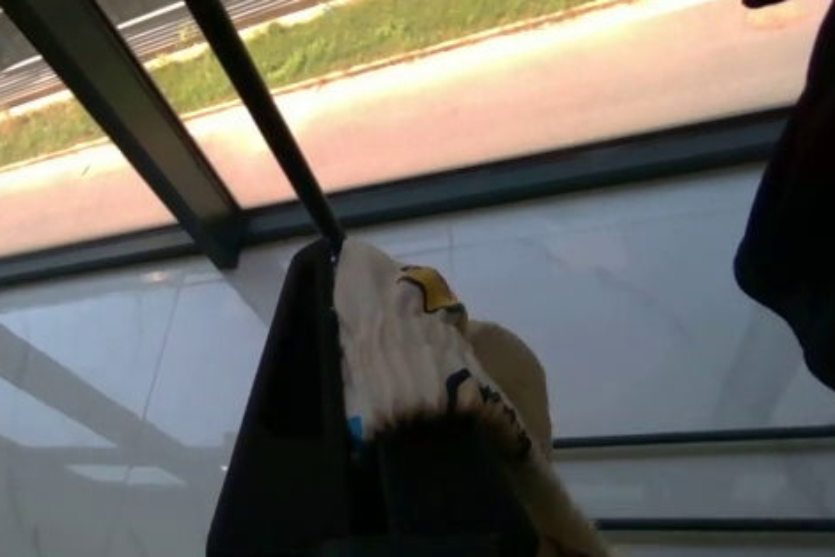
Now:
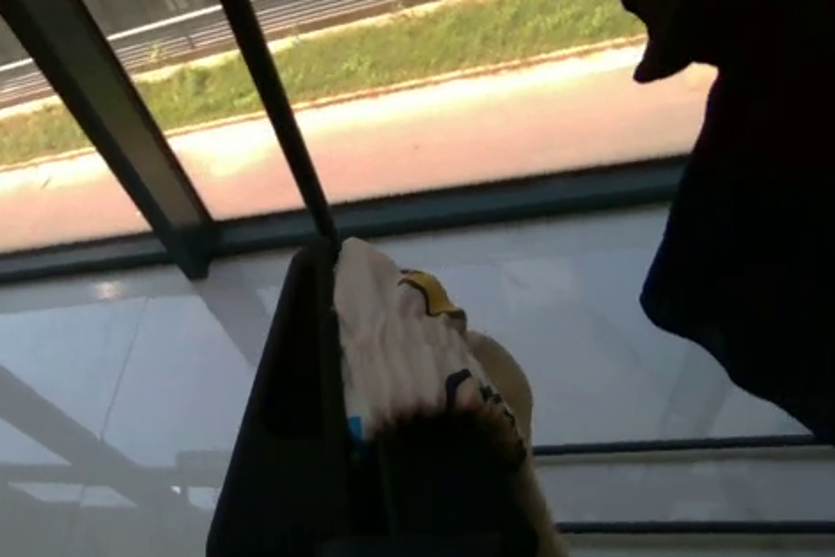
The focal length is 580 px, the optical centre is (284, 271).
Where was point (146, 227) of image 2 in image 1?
[172, 219]
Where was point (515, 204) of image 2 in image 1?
[551, 180]
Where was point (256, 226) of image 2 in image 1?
[284, 213]
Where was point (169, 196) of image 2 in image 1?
[192, 185]
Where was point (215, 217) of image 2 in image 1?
[242, 205]
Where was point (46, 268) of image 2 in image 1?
[84, 263]
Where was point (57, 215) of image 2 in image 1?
[91, 210]
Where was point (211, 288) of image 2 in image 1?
[242, 277]
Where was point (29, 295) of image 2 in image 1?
[69, 290]
